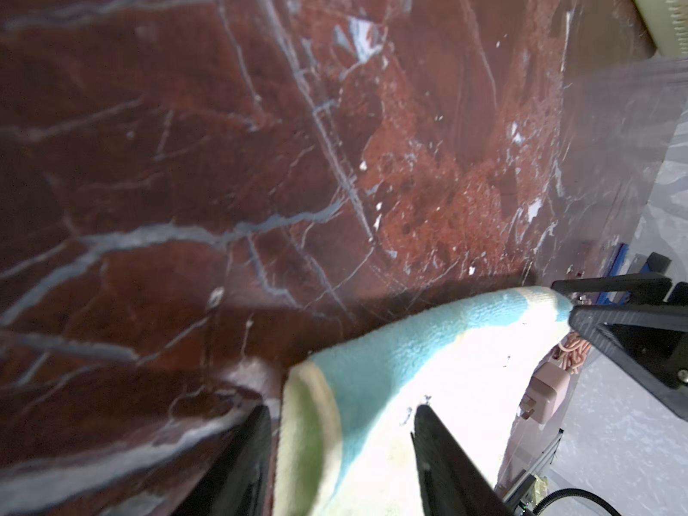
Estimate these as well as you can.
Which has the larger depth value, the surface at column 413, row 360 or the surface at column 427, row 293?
The surface at column 427, row 293
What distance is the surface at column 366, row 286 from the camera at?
4.4 inches
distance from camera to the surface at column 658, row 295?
9.0 inches
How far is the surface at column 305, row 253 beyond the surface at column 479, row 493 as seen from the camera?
1.2 inches
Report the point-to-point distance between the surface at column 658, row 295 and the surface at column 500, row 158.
7.8 inches
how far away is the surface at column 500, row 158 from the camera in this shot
6.0 inches
